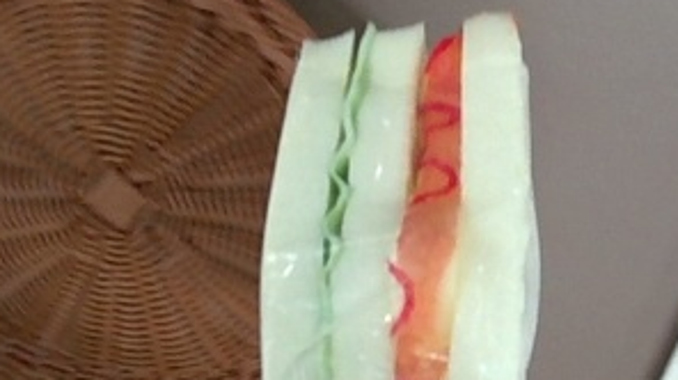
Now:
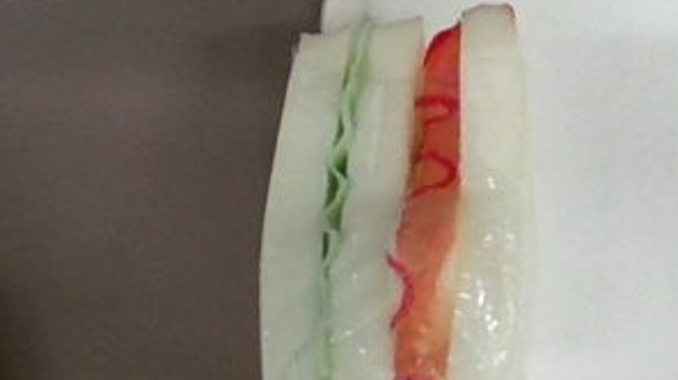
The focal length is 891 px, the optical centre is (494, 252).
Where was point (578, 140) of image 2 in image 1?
out of view
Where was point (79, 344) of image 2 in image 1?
hidden
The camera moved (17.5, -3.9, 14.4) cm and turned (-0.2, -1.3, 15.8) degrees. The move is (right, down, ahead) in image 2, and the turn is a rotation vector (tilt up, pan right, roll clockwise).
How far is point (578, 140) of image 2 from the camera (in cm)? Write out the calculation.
In image 1: out of view, so can't triangulate
Depth ≈ 28.7 cm
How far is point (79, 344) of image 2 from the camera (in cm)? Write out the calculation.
In image 1: hidden, so can't triangulate
Depth ≈ 32.0 cm
